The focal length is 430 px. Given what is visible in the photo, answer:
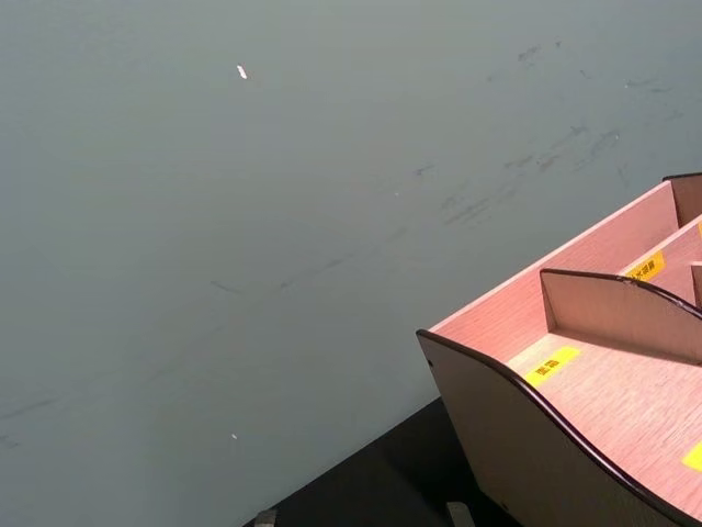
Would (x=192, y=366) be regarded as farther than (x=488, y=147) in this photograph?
No

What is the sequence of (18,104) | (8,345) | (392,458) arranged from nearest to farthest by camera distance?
(18,104) < (8,345) < (392,458)

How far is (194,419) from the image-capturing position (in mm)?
381

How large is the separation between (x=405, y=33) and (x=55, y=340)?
378 millimetres

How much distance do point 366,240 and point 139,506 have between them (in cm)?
31.3

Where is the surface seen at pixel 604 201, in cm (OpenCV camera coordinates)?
(27.5, -6.0, 46.8)

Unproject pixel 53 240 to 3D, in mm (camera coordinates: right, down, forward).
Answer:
(-224, -12, 319)

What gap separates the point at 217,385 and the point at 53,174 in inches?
8.34

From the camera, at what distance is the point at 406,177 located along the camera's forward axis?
393mm

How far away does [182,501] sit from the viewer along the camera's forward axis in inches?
15.46

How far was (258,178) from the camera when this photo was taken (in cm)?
35.5

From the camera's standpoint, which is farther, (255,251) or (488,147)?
(488,147)

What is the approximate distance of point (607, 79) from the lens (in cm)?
43.7

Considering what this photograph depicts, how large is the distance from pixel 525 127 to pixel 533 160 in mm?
34

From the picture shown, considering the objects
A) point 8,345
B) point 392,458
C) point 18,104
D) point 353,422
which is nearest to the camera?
point 18,104

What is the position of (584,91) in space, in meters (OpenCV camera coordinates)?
(0.233, -0.166, 0.431)

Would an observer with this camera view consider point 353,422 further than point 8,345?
Yes

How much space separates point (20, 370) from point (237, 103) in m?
0.267

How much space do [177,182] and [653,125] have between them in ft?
1.611

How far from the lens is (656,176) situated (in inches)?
19.06

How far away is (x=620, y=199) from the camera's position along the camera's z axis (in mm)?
474

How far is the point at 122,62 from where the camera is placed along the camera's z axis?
0.309 m

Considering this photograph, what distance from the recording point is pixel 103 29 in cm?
30.1
